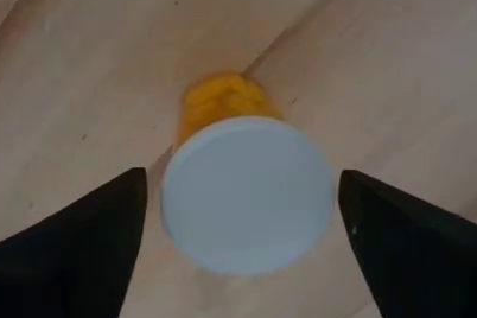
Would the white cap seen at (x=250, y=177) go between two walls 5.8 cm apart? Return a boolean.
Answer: True
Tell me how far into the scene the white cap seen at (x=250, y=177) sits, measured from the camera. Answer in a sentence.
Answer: The range from the camera to the white cap seen at (x=250, y=177) is 9.4 cm.
